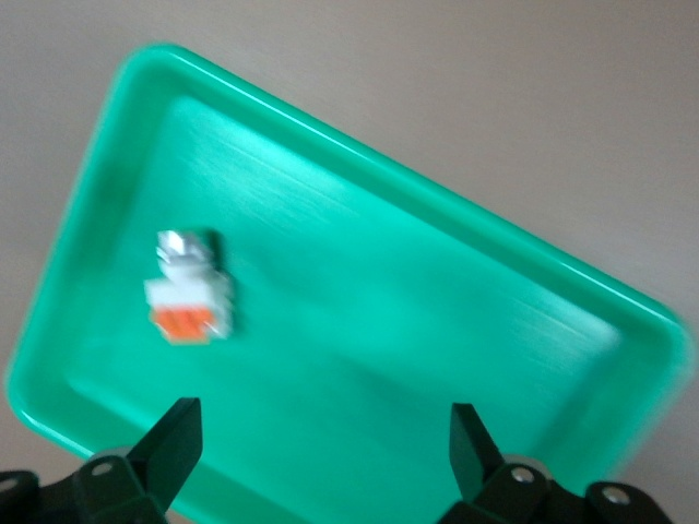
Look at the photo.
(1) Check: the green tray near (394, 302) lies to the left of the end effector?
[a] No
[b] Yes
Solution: [a] No
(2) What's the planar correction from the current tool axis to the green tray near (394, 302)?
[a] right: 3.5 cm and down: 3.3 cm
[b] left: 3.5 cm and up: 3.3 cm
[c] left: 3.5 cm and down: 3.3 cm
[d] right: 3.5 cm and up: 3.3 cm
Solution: [d] right: 3.5 cm and up: 3.3 cm
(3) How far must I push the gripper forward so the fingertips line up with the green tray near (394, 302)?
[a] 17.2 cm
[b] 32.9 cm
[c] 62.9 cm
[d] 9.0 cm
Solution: [d] 9.0 cm
